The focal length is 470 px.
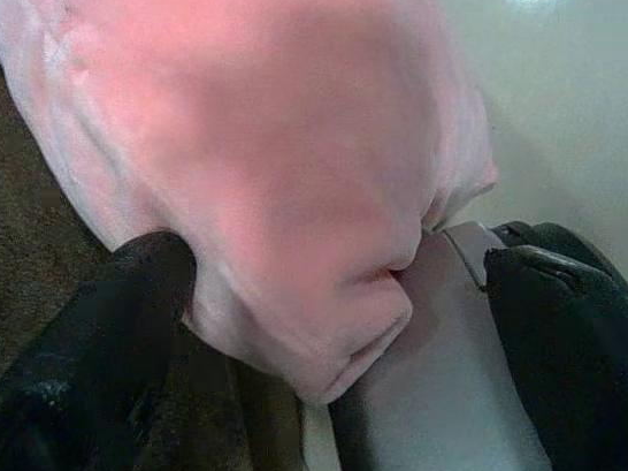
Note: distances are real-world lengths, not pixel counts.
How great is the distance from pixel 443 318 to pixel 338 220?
0.139 ft

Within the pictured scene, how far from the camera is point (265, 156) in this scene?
0.294 ft

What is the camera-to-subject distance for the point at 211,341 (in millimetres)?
102

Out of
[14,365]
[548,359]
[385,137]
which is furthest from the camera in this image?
[385,137]

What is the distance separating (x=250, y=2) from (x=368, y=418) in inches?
3.72

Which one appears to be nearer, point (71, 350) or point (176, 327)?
point (71, 350)

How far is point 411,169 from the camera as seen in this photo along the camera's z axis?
0.116 m

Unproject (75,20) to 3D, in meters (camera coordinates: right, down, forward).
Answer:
(-0.051, -0.046, 0.097)

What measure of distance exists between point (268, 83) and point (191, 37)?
17mm

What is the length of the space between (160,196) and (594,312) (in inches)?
3.03

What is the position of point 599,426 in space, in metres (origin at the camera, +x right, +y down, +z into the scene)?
(0.041, 0.028, 0.069)

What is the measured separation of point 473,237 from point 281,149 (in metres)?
0.069

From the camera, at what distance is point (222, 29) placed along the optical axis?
89 millimetres

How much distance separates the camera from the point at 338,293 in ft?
0.306

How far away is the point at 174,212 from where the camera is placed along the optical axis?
90 mm

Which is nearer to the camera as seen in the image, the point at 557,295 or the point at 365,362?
the point at 557,295

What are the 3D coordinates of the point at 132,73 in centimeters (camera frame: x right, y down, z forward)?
(-3.6, -3.2, 9.0)

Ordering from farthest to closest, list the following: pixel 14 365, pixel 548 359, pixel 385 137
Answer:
pixel 385 137 > pixel 548 359 > pixel 14 365

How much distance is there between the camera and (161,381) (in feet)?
0.258

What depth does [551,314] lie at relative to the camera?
8.0cm

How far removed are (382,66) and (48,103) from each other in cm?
7.8

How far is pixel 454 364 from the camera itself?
0.112m

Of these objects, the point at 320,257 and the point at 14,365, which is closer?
the point at 14,365
